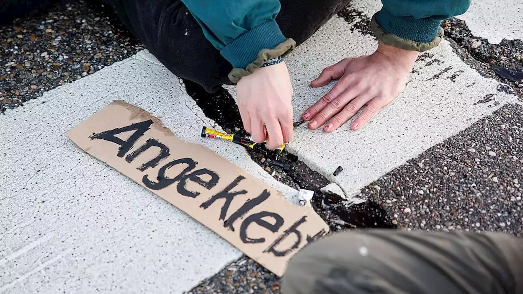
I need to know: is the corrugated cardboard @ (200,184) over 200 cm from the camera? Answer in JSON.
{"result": false}
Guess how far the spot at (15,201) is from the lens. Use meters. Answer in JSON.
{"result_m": 1.024}
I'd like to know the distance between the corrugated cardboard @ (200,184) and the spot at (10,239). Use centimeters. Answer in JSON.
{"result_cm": 27.2}
